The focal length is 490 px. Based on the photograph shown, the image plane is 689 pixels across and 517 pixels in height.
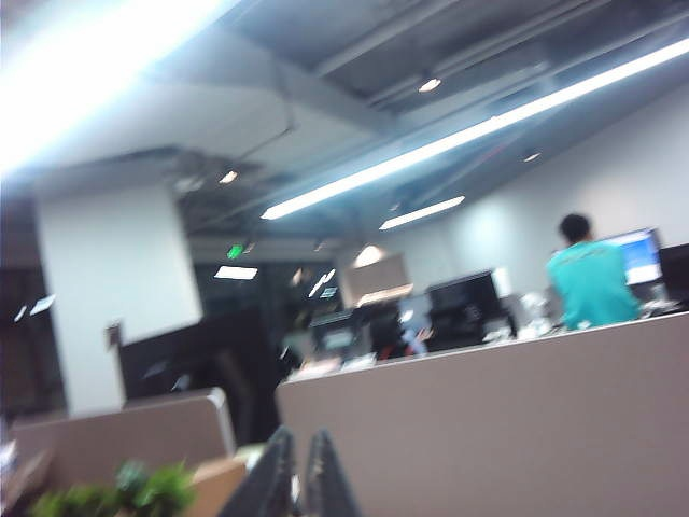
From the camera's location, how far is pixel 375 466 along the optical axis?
3.357 ft

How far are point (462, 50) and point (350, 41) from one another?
1.05m

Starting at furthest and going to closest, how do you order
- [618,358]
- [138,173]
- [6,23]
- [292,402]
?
[138,173], [6,23], [292,402], [618,358]

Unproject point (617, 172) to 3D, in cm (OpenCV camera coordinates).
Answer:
(229.2, -72.3, 423.0)

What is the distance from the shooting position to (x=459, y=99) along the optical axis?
15.286ft

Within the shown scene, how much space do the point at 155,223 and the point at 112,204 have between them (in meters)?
0.33

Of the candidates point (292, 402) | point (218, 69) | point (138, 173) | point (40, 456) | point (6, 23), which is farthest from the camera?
point (138, 173)

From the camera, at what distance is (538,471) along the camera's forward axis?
854mm

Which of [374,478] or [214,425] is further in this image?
[214,425]

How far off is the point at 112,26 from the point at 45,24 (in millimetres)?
341

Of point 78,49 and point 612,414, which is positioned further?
point 78,49

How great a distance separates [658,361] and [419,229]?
490.1 cm

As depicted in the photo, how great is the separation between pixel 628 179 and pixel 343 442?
4047 mm

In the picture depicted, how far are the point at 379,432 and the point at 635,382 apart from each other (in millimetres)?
487

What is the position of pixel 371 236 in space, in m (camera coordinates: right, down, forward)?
(0.263, -0.255, 6.049)

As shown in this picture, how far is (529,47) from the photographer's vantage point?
166.34 inches

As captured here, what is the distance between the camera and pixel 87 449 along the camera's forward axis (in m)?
1.45

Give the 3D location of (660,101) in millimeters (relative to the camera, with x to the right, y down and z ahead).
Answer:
(2562, -1283, 4061)

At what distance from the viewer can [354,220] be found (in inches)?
242.98

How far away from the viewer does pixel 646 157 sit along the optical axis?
13.459 ft

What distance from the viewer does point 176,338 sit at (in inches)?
67.59

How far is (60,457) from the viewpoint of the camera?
1.52m

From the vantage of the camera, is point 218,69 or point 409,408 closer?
point 409,408
